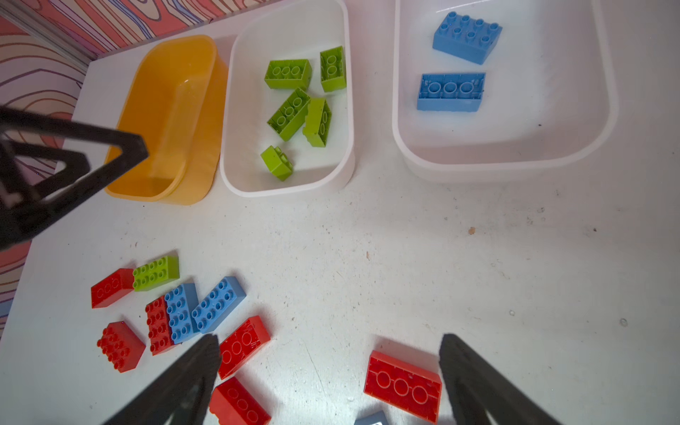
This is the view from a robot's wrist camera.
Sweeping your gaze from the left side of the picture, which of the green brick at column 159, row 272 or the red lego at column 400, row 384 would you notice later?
the red lego

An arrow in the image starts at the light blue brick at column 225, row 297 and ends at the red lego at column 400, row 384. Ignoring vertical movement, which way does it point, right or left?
right

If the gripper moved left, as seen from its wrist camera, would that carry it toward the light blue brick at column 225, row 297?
yes

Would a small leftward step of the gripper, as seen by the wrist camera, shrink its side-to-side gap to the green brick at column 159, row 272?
yes

